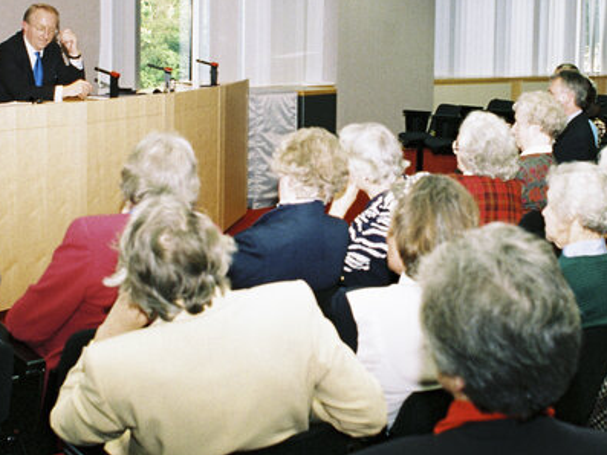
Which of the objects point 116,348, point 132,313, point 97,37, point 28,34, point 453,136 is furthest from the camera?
point 453,136

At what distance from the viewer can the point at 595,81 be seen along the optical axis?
16.7 meters

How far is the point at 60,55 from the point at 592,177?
4382mm

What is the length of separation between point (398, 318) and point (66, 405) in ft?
3.03

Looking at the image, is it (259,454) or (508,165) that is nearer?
(259,454)

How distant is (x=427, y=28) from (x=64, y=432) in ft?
39.2

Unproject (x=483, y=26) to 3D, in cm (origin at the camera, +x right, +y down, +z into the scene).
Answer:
(301, -335, 1531)

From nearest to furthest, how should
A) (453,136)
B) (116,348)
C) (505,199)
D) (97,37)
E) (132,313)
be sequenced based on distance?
1. (116,348)
2. (132,313)
3. (505,199)
4. (97,37)
5. (453,136)

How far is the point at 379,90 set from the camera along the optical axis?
1293 centimetres

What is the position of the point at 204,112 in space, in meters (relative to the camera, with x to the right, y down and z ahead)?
(-0.82, -0.96, 7.70)

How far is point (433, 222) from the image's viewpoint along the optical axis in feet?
9.07

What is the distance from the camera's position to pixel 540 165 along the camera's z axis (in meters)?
5.01

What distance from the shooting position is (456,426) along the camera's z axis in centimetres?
147

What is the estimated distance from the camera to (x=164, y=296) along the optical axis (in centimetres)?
217

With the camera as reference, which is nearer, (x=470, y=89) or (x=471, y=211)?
(x=471, y=211)

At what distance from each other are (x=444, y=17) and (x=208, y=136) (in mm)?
7952

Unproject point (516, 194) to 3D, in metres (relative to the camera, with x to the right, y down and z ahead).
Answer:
(1.04, -0.16, 4.55)

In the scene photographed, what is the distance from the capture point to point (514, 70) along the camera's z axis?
15.9 metres

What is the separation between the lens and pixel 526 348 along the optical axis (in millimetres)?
1471

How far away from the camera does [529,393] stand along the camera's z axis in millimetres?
1455

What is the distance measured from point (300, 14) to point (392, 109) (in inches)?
82.9

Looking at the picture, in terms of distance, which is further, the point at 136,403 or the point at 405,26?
the point at 405,26

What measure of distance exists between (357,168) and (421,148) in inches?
311
